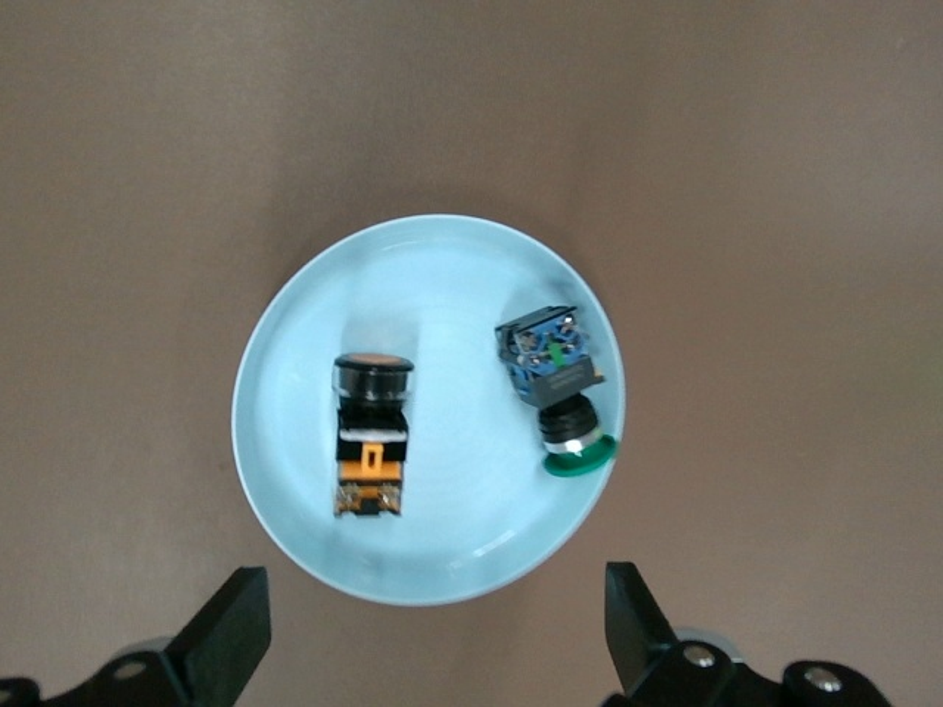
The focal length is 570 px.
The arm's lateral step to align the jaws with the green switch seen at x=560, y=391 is 4.9 cm right.
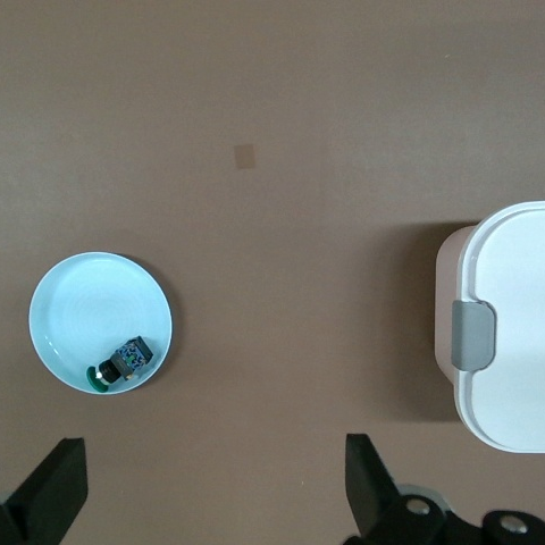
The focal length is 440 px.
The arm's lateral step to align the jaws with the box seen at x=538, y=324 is 27.3 cm right.
